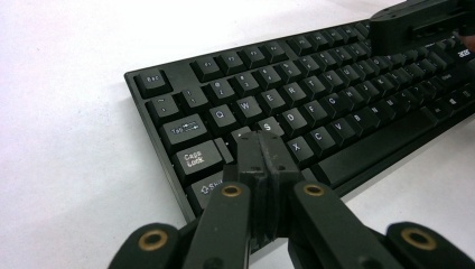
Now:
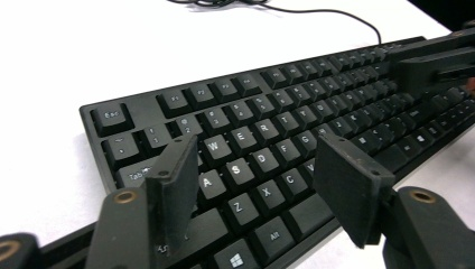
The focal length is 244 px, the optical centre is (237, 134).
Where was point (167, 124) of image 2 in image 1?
[202, 88]
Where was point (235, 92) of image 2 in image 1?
[263, 58]
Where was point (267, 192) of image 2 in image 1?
[297, 147]
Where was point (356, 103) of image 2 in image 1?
[384, 68]
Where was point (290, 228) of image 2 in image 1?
[319, 178]
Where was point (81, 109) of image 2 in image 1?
[125, 75]
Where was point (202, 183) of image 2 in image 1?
[236, 137]
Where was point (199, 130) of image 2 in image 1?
[232, 92]
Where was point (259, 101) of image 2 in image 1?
[286, 66]
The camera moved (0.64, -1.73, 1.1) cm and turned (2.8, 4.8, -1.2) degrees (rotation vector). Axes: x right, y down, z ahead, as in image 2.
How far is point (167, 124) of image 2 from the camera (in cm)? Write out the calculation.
Same point in image 1: (202, 88)
Lens distortion: small
Without the rotation = (202, 88) rotated by (-2.8, -4.8, 1.2) degrees = (182, 99)
Parallax in y = 99 - 124 = -25 px
Pixels from centre = 99 - 134 = -35 px
Depth = (focal length * move down - pixels from centre * move ahead) / parallax = (244 * (-1.73) - (-35) * 1.1) / (-25) = (-422.12 - (-38.5)) / (-25) = -383.62 / (-25) = 15.3 cm
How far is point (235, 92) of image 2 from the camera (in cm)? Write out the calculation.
Same point in image 1: (263, 58)
Lens distortion: small
Without the rotation = (263, 58) rotated by (-2.8, -4.8, 1.2) degrees = (244, 72)
Parallax in y = 72 - 92 = -20 px
Pixels from centre = 72 - 134 = -62 px
Depth = (focal length * move down - pixels from centre * move ahead) / parallax = (244 * (-1.73) - (-62) * 1.1) / (-20) = (-422.12 - (-68.2)) / (-20) = -353.92 / (-20) = 17.7 cm
